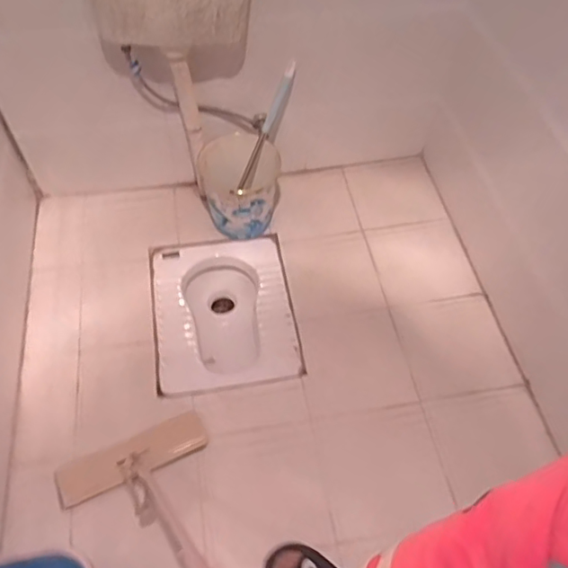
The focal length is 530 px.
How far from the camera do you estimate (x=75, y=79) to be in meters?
1.68

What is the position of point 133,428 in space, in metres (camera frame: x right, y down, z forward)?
(-0.414, 0.396, 1.459)

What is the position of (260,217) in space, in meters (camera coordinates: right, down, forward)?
(-0.082, -0.227, 1.826)

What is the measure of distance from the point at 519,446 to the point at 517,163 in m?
0.82

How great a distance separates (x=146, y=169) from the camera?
6.768 ft

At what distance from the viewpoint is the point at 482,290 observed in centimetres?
179.5

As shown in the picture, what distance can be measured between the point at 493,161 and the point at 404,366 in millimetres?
714

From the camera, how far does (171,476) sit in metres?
1.35

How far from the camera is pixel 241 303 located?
1996 mm

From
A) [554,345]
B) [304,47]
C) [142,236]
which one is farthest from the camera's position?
[142,236]

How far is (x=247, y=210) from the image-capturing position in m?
1.73

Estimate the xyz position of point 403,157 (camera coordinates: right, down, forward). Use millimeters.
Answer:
(470, -494, 2078)

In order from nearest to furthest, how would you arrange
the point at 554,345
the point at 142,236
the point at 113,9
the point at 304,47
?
the point at 113,9 → the point at 554,345 → the point at 304,47 → the point at 142,236

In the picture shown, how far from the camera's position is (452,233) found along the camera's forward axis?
194.9 cm

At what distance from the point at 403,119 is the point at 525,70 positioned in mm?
532

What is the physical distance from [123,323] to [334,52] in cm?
111.5

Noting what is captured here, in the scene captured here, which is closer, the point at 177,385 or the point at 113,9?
the point at 113,9

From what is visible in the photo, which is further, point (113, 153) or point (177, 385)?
point (113, 153)

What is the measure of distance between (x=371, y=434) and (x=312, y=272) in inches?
23.34

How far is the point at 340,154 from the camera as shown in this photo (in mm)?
2113

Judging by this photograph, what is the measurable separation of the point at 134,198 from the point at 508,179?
1322 millimetres

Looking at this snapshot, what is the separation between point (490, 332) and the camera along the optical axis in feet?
5.62

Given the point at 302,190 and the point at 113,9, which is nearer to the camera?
the point at 113,9
